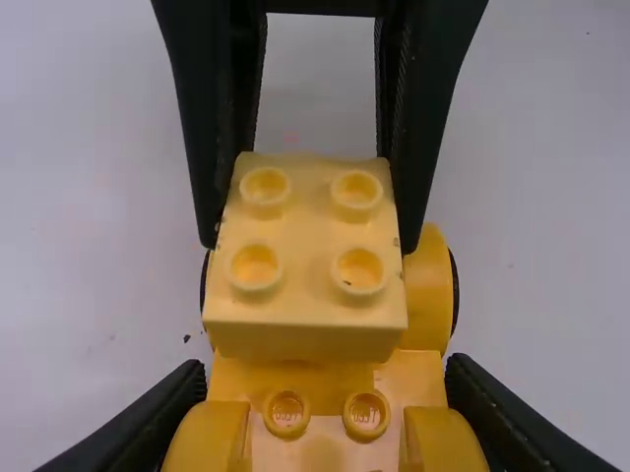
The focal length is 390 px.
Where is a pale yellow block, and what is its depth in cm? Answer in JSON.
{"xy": [283, 302], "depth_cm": 6.5}
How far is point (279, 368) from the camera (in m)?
0.08
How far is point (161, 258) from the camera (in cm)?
12.4
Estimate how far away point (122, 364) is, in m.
0.10
